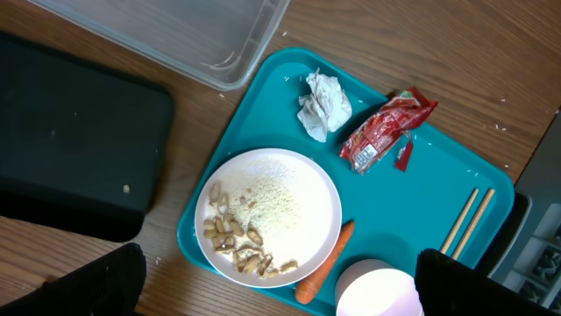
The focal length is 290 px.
Moving the red wrapper away from the photo's centre by pulling: which side is the puller on, right or left? right
Where should a robot be, left or right of the red wrapper, to push it away from the side edge of the picture it's nearest? right
